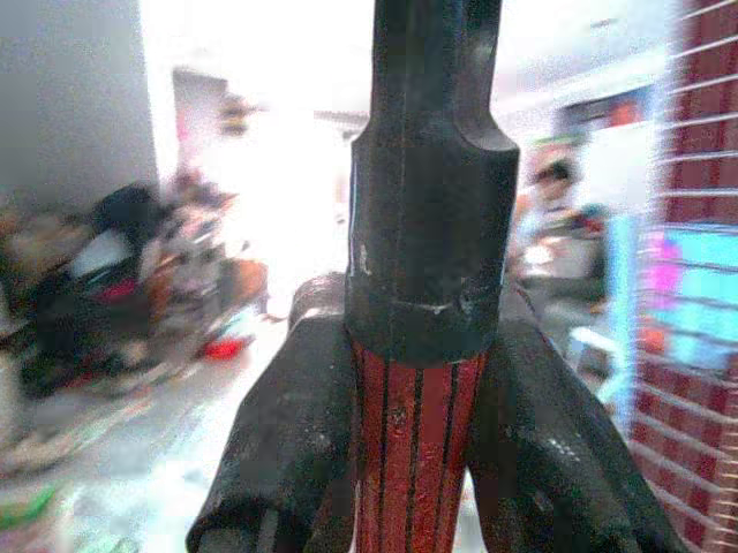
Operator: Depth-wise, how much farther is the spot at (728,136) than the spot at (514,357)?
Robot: 52.6 cm
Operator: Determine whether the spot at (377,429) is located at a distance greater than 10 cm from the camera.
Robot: No
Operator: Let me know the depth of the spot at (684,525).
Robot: 64.2 cm
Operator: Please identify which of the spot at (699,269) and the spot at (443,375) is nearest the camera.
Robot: The spot at (443,375)
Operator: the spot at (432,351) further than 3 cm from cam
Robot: Yes
